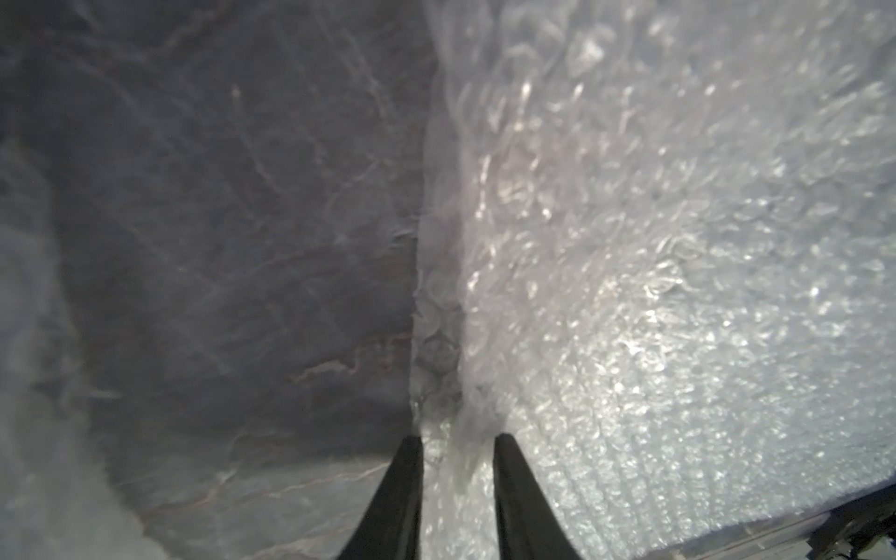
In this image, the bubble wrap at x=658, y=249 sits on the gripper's right.
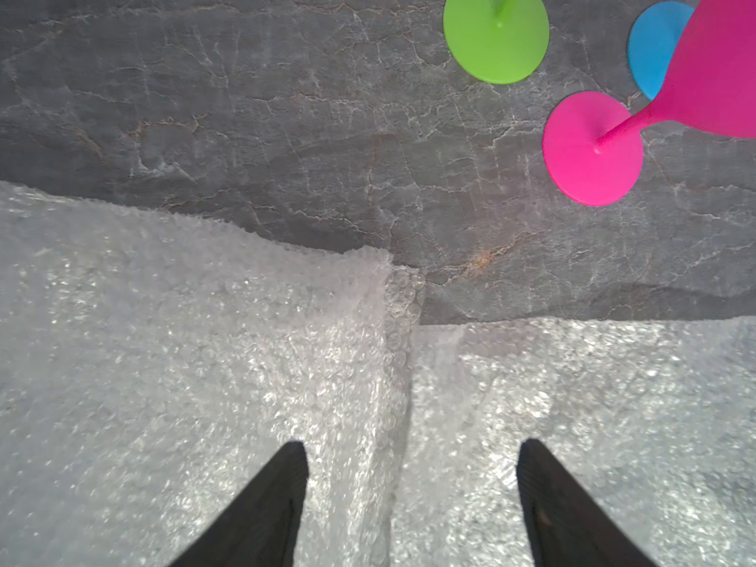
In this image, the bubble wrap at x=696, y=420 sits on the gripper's right.
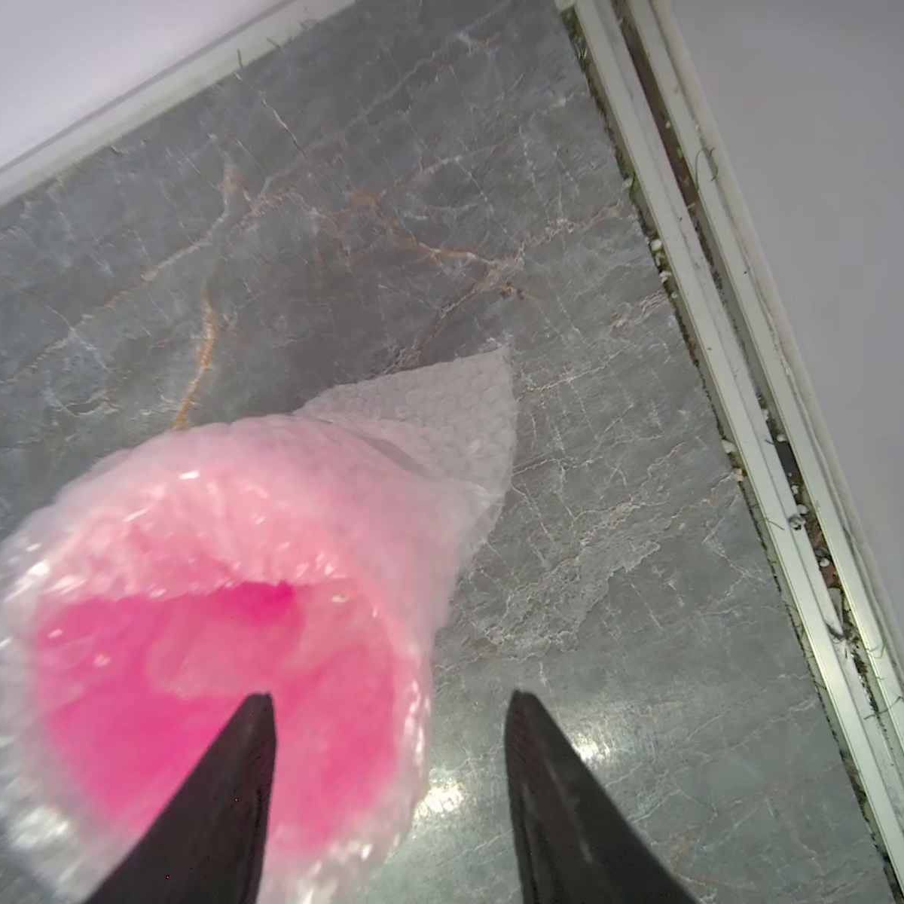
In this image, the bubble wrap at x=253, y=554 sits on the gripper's left.
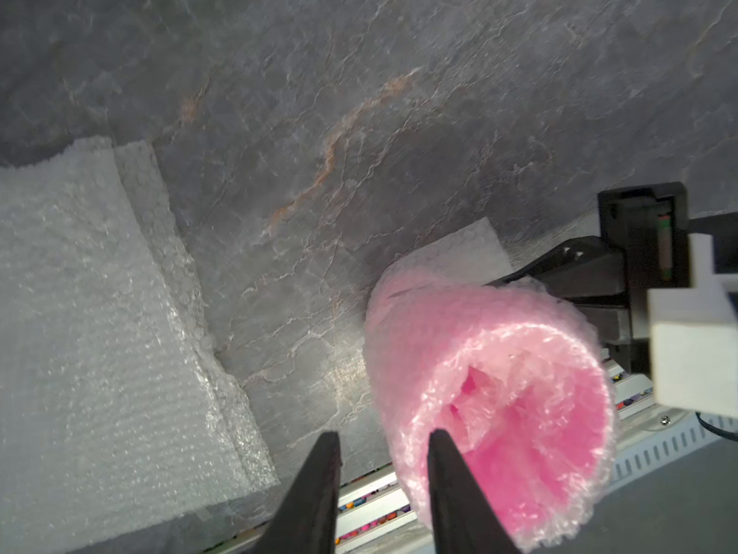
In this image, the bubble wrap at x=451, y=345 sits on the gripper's right.
